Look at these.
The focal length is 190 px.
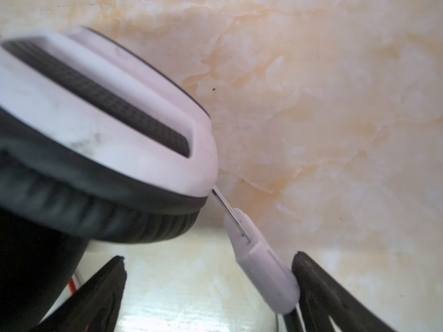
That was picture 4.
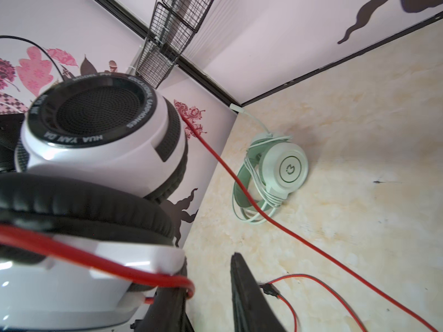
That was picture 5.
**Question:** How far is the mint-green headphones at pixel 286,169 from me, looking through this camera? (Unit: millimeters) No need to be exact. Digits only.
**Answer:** 386

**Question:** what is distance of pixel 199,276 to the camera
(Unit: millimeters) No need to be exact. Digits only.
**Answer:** 554

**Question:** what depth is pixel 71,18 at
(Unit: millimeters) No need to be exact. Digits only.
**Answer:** 564

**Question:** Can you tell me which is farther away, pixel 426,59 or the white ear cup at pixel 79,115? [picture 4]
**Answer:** pixel 426,59

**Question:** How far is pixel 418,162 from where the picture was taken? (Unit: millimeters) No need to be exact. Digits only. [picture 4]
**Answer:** 140

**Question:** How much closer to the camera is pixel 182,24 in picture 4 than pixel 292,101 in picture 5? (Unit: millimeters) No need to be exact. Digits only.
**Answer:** 418

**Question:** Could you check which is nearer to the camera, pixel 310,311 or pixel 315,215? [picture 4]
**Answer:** pixel 310,311

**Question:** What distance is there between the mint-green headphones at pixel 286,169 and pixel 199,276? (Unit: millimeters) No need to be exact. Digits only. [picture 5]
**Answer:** 392

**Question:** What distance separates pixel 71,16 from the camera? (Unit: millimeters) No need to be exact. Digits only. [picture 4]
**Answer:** 145

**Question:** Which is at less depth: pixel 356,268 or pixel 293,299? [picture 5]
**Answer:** pixel 356,268

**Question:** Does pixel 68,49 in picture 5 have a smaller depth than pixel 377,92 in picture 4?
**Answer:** no

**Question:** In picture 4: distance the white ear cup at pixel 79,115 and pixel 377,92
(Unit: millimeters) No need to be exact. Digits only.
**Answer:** 182

